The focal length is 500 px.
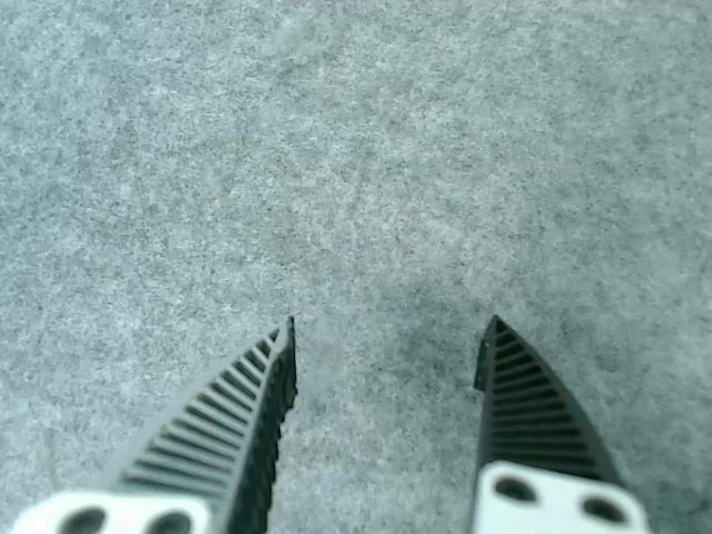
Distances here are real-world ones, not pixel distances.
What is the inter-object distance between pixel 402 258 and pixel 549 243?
5.5 cm

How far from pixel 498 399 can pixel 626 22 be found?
18.6 cm

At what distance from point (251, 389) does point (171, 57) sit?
0.17 meters

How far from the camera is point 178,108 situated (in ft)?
0.69

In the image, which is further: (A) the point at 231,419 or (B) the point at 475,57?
(B) the point at 475,57

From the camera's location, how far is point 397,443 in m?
0.18

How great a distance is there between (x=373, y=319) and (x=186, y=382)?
0.244 feet

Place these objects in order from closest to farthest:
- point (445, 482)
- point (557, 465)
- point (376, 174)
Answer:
point (557, 465), point (445, 482), point (376, 174)

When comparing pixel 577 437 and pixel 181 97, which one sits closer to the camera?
pixel 577 437

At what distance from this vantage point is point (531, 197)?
0.634 ft

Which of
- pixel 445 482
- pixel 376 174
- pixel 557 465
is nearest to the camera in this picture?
pixel 557 465

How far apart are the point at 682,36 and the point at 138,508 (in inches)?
9.71

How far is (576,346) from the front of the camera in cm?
18.4

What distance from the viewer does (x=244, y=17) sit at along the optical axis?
8.55 inches

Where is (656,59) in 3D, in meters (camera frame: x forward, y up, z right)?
(0.202, 0.084, 0.121)

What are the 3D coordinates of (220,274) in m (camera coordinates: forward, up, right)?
(0.197, -0.002, -0.053)

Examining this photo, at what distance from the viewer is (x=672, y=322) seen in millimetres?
183

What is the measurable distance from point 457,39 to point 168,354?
171mm

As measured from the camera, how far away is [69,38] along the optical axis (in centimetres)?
22.0

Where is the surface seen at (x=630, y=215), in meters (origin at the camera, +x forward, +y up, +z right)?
(0.190, 0.021, 0.104)

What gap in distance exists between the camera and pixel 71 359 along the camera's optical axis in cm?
19.5

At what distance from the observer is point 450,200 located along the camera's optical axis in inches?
7.68

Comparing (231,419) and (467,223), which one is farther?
(467,223)
